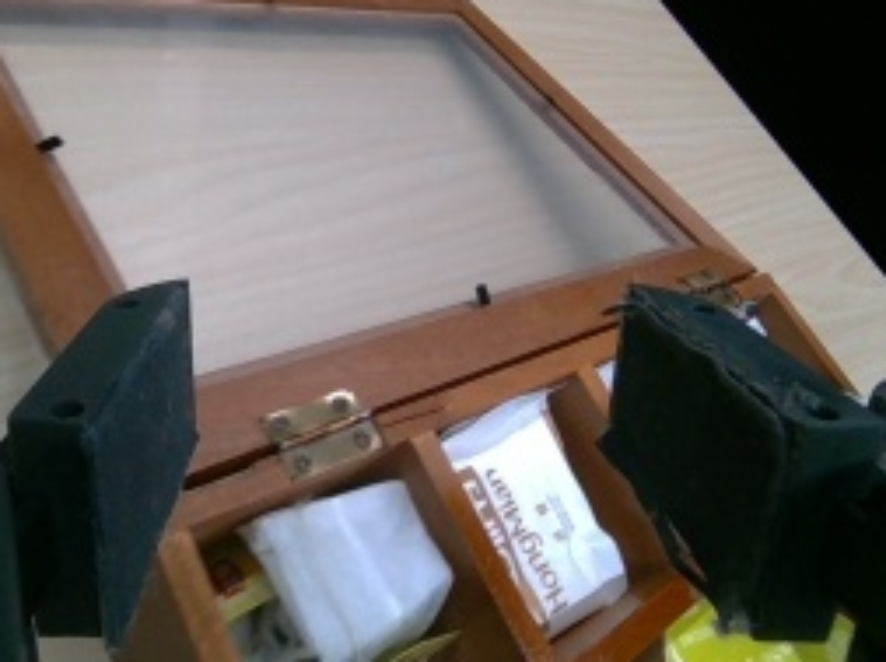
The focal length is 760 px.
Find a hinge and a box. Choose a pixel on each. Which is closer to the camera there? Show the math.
Hinge: pixel (323, 432), depth ≈ 16.2 cm
Box: pixel (299, 141), depth ≈ 28.6 cm
Comparison: 16.2 < 28.6
Answer: hinge
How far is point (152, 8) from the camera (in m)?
0.277
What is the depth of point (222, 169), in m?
0.259
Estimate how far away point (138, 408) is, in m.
0.079
